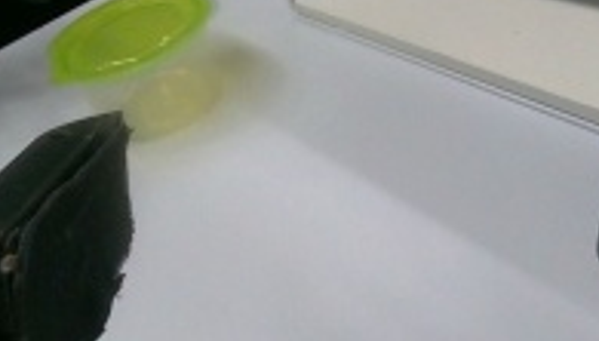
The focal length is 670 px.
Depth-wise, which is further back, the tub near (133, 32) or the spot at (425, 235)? The tub near (133, 32).
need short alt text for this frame Small green-lidded plastic tub on a white surface, seen from a gripper camera.
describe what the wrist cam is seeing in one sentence A blurry view of a white surface with a clear plastic container with a green lid at the upper left, a dark gripper-like piece at the lower left edge, and a pale flat-edged object at the upper right.
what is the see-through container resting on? a white surface
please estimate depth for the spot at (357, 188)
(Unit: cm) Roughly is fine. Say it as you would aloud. Thirty-three centimetres.
